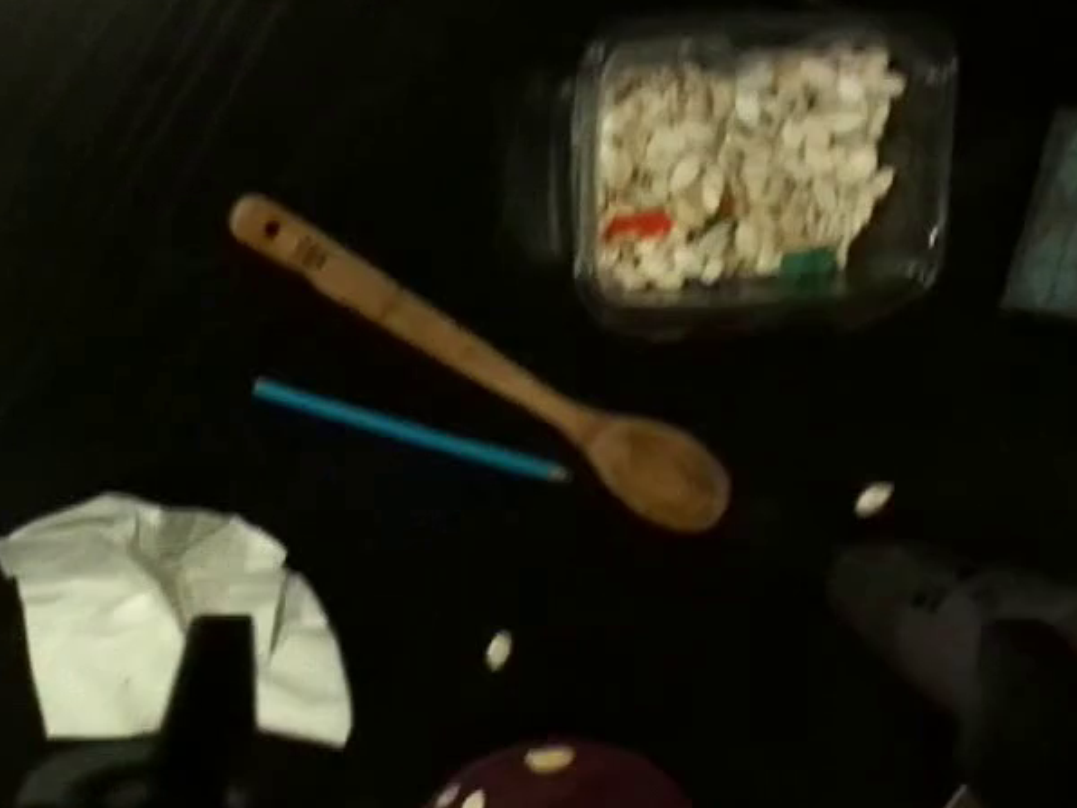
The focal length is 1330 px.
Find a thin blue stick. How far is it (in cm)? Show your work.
Position in the image: (411, 429)
Edges: (253, 387), (567, 477)
Apparent span = sqrt((567 - 253)^2 + (477 - 387)^2) = 327 px
Actual span: about 17.1 cm
Distance from the camera = focal length * actual span / apparent span = 1330 * 17.1 / 327 = 69.6 cm
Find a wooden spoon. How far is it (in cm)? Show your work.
Position in the image: (454, 349)
Edges: (230, 232), (725, 510)
Apparent span = sqrt((725 - 230)^2 + (510 - 232)^2) = 568 px
Actual span: about 30.1 cm
Distance from the camera = focal length * actual span / apparent span = 1330 * 30.1 / 568 = 70.5 cm
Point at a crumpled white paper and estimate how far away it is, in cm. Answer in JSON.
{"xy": [100, 633], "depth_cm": 66.1}
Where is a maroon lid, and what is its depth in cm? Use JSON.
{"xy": [608, 801], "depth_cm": 73.0}
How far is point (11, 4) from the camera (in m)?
0.588
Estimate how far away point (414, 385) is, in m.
0.666
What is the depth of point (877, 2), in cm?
66.2
